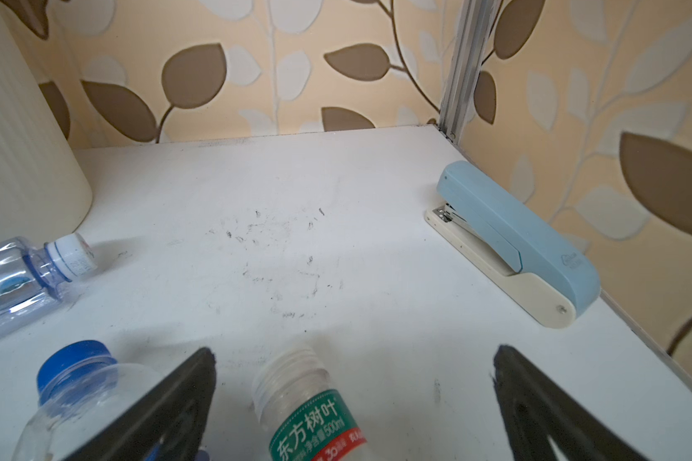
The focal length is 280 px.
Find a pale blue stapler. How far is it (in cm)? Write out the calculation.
Pixel: (527, 258)
Opposite edges: (485, 273), (536, 215)
Size in pixels = sqrt((536 - 485)^2 + (273 - 215)^2) = 77 px
Real size: about 6.3 cm
Depth = focal length * real size / size in pixels = 280 * 6.3 / 77 = 22.9 cm
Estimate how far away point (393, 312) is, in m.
0.228
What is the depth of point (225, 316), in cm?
22.3
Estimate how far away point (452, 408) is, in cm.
17.8
